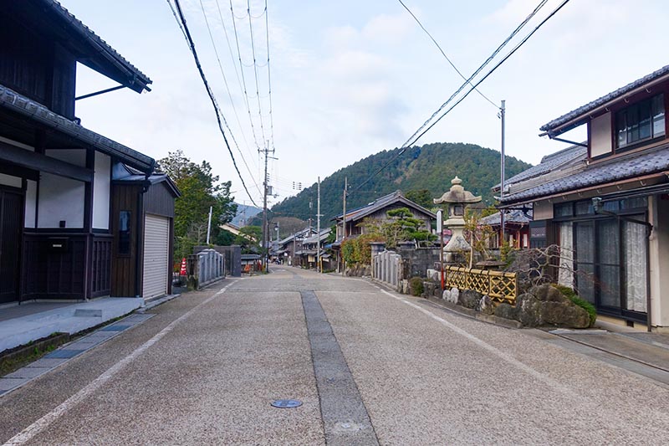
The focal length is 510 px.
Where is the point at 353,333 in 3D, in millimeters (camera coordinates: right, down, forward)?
(328, 1926, 8891)

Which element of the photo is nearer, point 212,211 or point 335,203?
point 212,211

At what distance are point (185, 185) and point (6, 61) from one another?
2376cm

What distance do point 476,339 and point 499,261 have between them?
5.33 metres

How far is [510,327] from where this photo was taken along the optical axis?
33.0 feet

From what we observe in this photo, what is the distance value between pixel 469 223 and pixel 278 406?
1325cm

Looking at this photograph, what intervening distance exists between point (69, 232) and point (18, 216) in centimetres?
97

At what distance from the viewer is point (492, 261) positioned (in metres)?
13.0

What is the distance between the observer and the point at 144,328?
963 cm

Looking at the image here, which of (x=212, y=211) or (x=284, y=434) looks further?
(x=212, y=211)

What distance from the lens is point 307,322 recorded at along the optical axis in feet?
32.7

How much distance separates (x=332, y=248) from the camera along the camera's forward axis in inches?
2053

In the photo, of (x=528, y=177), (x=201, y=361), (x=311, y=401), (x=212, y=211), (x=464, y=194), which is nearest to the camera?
(x=311, y=401)

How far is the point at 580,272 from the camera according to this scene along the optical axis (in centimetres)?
1103

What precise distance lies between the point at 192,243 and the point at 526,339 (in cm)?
2808

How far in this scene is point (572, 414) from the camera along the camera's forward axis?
15.9 feet

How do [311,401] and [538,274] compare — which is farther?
[538,274]

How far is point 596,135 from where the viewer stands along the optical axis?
1243 centimetres

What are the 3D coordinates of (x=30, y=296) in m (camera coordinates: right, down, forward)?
(-6.16, 1.49, 10.33)

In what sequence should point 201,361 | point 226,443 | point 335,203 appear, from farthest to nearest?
point 335,203
point 201,361
point 226,443

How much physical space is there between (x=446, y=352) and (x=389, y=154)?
208 feet

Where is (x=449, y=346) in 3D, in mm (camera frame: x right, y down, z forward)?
(1818, 1943, 8055)

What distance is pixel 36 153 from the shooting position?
27.9 ft
